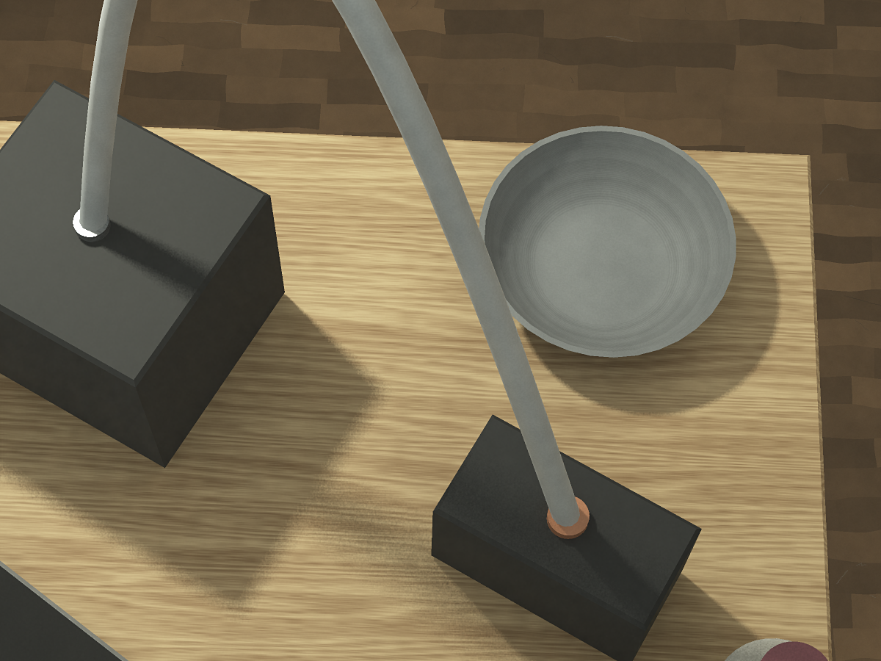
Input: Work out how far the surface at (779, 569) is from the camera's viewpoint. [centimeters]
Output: 88.2 cm.
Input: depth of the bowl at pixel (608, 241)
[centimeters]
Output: 94.5 cm.
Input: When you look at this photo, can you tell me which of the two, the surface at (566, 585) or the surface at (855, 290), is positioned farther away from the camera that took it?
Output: The surface at (855, 290).
